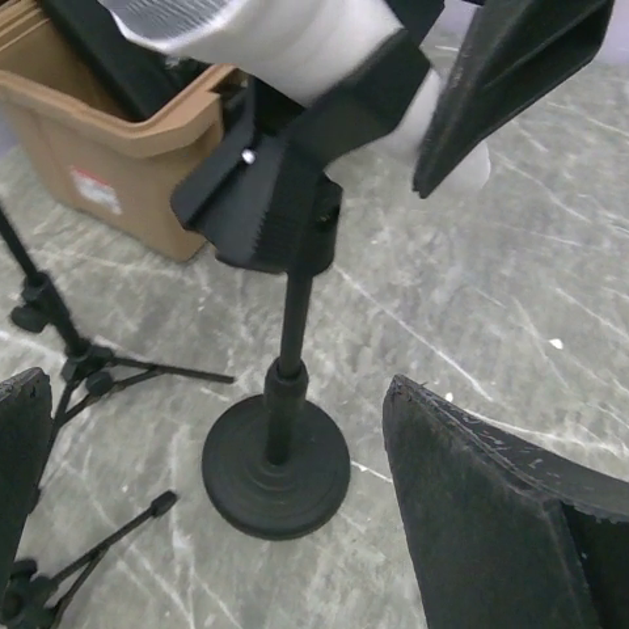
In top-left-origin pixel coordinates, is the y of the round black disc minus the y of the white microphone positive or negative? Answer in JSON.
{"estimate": "positive"}
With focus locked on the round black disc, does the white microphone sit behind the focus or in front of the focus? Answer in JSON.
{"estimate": "in front of the focus"}
